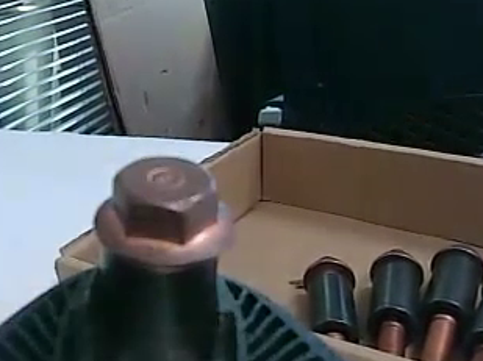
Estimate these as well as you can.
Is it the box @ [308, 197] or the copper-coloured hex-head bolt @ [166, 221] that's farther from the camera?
box
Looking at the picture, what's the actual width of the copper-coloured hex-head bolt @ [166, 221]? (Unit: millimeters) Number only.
21
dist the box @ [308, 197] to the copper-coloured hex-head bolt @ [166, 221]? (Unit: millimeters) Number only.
272
